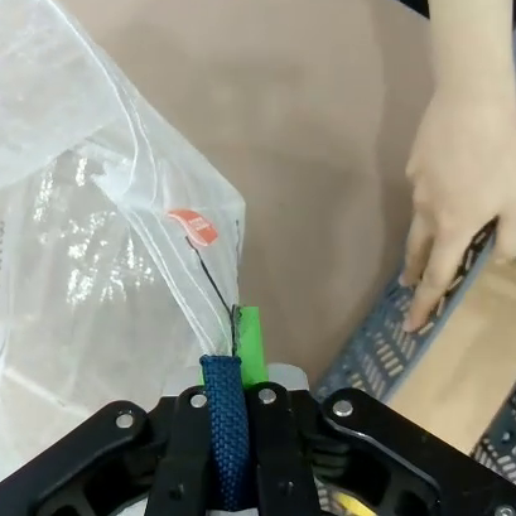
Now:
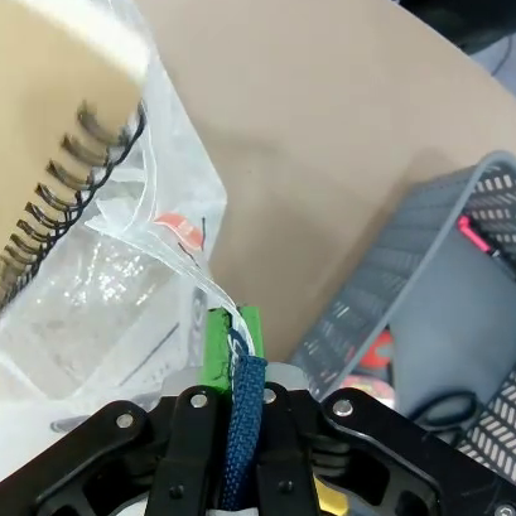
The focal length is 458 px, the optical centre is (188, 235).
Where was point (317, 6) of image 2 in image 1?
[335, 24]
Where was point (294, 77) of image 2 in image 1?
[316, 104]
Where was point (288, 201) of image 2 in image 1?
[317, 229]
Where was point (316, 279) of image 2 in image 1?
[346, 300]
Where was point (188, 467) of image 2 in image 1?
on the gripper
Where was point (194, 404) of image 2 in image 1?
on the gripper
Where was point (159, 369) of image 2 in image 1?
hidden
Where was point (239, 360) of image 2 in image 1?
on the gripper
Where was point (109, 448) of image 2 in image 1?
on the gripper
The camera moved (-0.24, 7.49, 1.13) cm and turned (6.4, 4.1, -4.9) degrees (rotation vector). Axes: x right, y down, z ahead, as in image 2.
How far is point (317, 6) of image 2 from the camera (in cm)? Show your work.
Same point in image 1: (335, 24)
Lens distortion: too large to triangulate
Depth ≈ 36.1 cm
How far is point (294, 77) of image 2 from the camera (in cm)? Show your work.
Same point in image 1: (316, 104)
Lens distortion: too large to triangulate
Depth ≈ 36.6 cm
